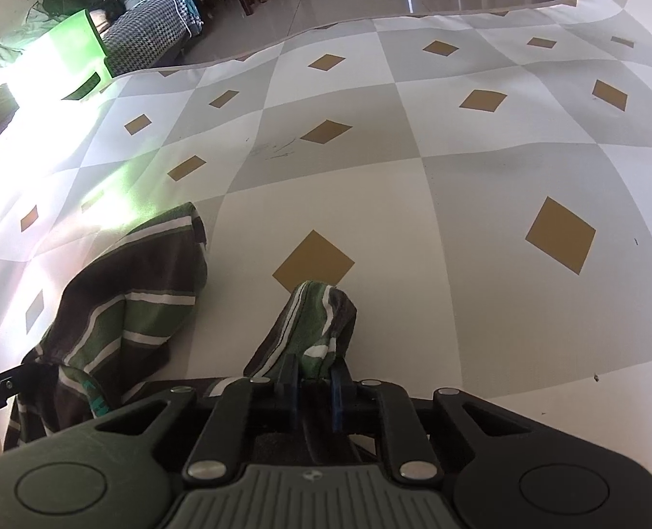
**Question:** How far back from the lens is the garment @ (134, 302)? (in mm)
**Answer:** 188 mm

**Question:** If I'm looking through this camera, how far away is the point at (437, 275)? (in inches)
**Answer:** 8.2 in

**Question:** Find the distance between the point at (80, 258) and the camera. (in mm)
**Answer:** 326 mm

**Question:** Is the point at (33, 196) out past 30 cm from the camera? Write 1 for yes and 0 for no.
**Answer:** 1

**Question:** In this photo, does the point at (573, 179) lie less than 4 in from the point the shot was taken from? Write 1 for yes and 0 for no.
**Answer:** 0

